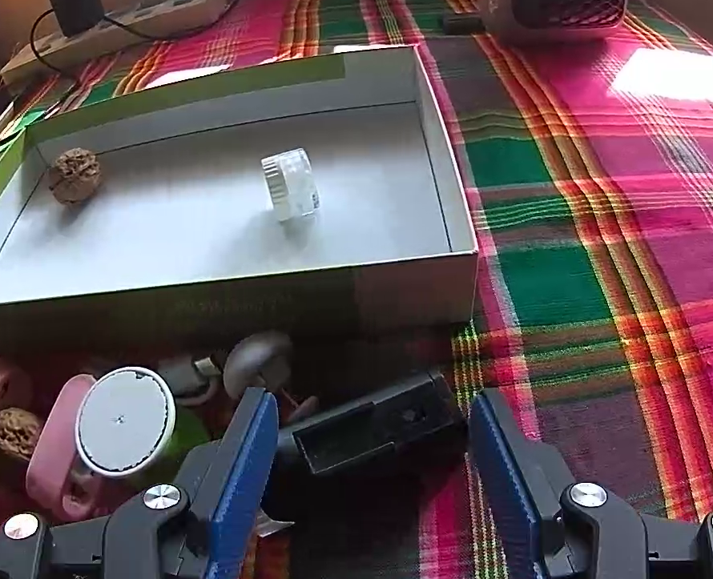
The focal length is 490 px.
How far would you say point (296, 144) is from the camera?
0.788 ft

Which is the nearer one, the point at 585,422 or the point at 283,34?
the point at 585,422

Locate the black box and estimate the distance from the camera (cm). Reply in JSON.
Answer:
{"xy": [372, 428], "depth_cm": 12.6}

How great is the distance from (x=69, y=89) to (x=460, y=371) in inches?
16.00

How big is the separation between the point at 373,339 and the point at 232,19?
14.47 inches

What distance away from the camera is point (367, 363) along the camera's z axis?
6.34 inches

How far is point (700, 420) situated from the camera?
130mm

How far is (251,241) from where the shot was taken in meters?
0.202

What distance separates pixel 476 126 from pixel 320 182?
0.285 feet

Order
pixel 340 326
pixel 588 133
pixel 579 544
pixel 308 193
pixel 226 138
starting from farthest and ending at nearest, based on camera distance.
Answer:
pixel 226 138, pixel 588 133, pixel 308 193, pixel 340 326, pixel 579 544

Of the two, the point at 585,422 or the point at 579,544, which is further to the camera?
the point at 585,422

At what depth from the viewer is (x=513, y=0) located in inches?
10.36

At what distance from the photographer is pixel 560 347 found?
15.5 cm

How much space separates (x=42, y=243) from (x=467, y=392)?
218 millimetres

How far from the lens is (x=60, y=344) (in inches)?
6.65

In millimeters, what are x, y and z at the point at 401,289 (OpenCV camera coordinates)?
(14, 0, 151)

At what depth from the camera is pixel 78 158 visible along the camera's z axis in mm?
223

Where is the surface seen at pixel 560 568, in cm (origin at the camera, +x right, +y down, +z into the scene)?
(3.2, 4.4, 6.4)
